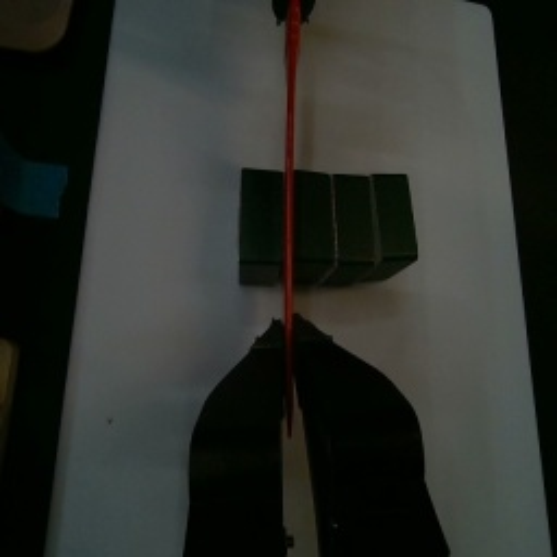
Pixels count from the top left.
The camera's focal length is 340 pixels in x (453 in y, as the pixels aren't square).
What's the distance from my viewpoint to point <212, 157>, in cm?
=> 18.8
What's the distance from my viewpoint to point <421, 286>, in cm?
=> 18.7
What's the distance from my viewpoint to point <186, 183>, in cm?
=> 18.3
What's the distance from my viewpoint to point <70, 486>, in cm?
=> 14.6
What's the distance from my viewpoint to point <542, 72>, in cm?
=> 23.2
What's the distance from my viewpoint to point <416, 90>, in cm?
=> 21.6
